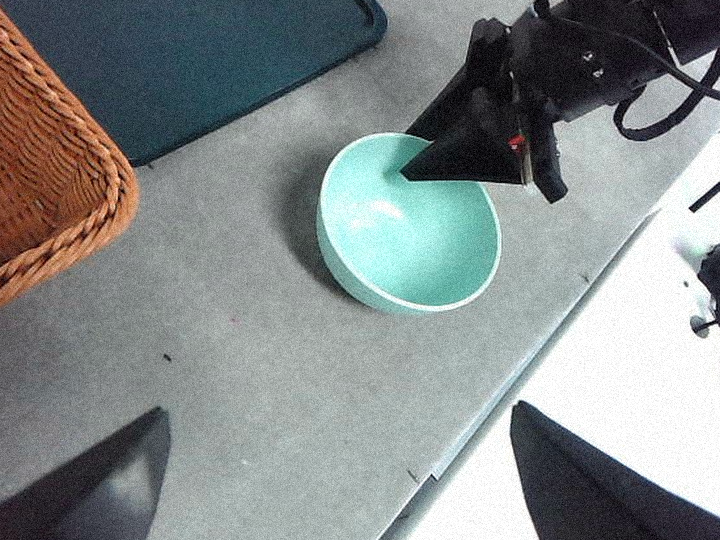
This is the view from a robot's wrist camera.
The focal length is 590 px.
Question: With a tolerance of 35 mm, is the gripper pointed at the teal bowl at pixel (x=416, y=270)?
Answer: No

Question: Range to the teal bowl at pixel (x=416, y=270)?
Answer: 400 mm

